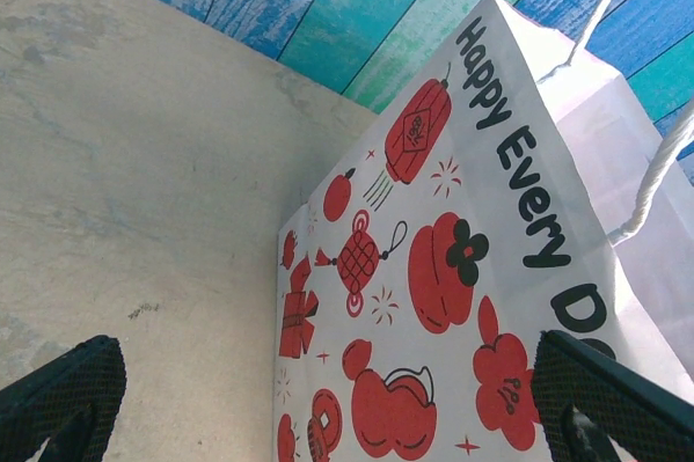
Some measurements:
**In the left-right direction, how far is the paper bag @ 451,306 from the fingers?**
Close to 5.6cm right.

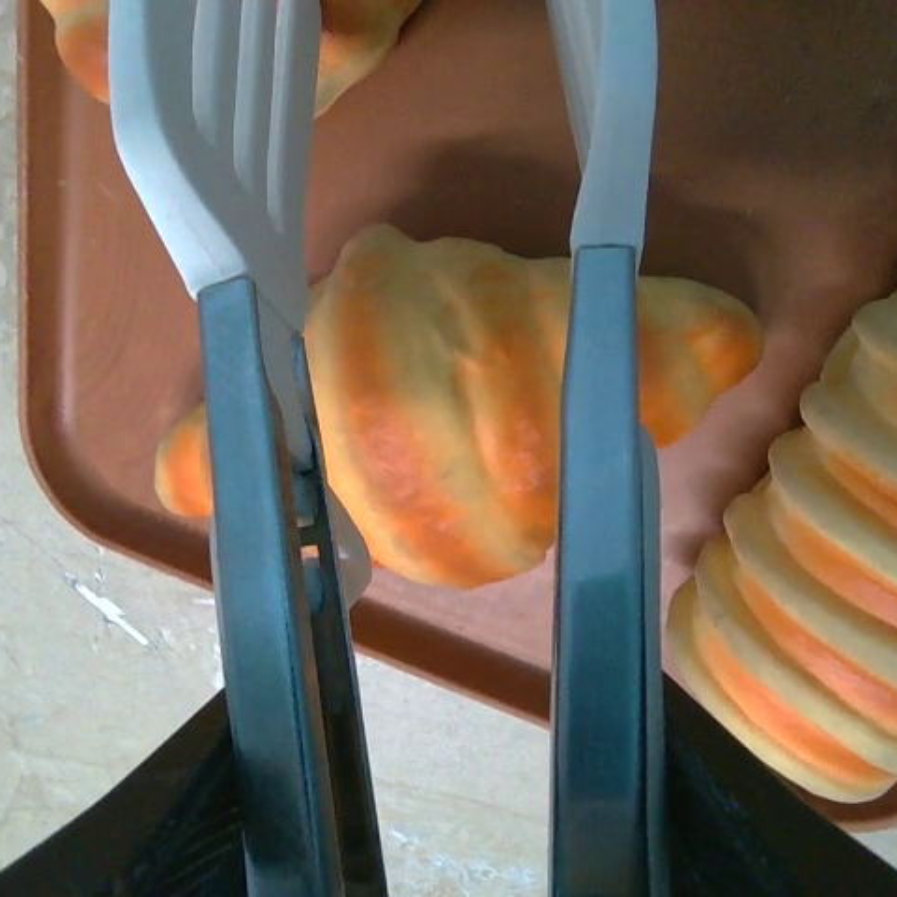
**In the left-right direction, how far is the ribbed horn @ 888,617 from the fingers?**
Close to 7.8cm right.

